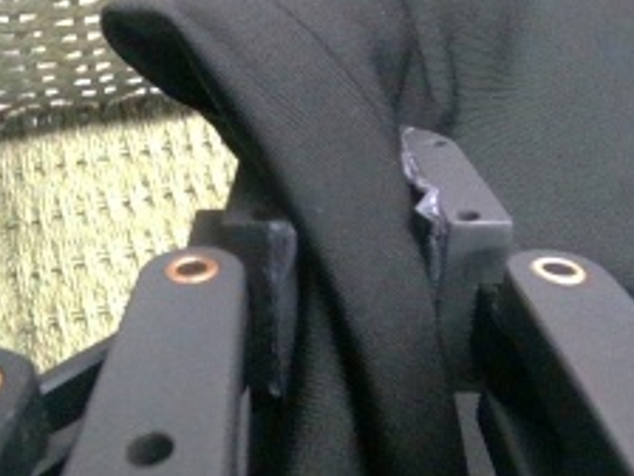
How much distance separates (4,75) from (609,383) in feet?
0.958

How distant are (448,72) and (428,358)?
0.077 m

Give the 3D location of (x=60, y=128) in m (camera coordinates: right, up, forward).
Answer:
(-0.129, 0.055, 0.306)

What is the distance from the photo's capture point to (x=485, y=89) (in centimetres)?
14.1

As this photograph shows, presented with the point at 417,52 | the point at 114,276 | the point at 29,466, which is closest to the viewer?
the point at 29,466

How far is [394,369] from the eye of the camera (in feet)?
0.272

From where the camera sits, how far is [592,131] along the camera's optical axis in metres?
0.142

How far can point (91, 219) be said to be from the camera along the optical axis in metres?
0.287

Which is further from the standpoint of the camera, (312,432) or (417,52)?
(417,52)

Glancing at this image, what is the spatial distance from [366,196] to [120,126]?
0.827ft

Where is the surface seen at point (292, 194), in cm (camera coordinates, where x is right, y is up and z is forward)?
(-0.4, 0.6, 9.0)

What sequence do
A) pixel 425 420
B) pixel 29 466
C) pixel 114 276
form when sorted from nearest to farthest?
pixel 29 466 < pixel 425 420 < pixel 114 276

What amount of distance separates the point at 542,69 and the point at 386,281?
0.089 metres

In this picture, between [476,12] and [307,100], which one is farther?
[476,12]

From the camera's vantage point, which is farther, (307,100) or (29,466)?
(307,100)

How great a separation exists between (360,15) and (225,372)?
0.302ft

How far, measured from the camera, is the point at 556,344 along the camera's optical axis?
0.219 feet

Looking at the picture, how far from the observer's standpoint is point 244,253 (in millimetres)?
87

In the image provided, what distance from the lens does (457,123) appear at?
0.135 meters

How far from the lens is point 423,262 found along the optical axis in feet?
0.292

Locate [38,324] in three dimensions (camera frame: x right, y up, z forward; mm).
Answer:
(-120, -37, 259)

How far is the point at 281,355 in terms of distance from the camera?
0.087 m
